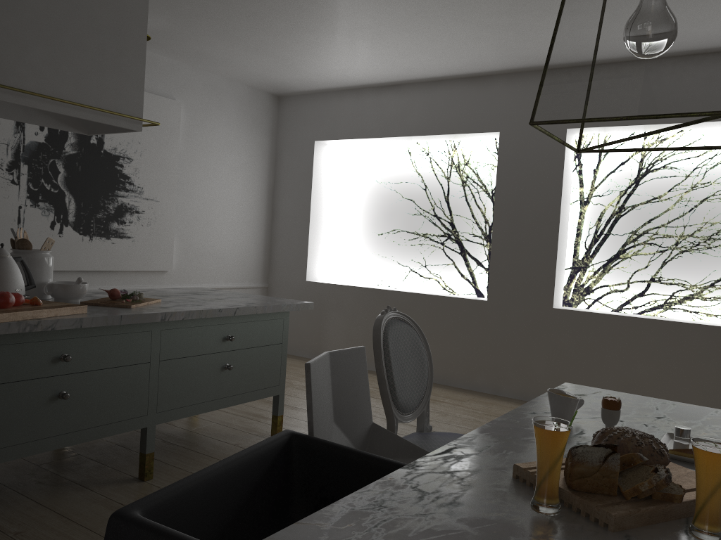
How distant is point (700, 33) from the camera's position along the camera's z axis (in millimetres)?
940

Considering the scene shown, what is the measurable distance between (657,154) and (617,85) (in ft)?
12.6

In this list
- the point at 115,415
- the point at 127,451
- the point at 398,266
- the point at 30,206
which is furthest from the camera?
the point at 398,266

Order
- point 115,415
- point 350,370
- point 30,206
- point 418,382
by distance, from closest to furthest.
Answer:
1. point 350,370
2. point 418,382
3. point 115,415
4. point 30,206

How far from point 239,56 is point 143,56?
1962mm

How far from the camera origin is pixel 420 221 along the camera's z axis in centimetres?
545

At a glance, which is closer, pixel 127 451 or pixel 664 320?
pixel 127 451

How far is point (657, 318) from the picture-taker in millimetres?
4121

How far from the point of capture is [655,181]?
4.41 m

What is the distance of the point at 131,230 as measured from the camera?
4561 millimetres

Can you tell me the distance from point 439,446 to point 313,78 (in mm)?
3753

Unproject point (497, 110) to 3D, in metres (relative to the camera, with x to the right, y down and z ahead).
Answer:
(1.02, -1.18, 4.64)

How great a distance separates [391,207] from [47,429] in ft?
12.6

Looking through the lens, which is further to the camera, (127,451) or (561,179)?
(561,179)

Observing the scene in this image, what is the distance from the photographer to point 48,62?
240 centimetres

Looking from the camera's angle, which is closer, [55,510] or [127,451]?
[55,510]

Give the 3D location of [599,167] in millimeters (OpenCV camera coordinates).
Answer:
(1770, -759, 4623)

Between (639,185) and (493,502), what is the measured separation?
3887 mm

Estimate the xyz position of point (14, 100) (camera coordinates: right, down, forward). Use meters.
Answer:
(-1.28, -0.63, 2.31)

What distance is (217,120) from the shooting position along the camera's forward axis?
522cm

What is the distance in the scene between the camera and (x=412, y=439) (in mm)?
2157

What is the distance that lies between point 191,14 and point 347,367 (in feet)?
9.45

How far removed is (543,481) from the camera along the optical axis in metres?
1.12
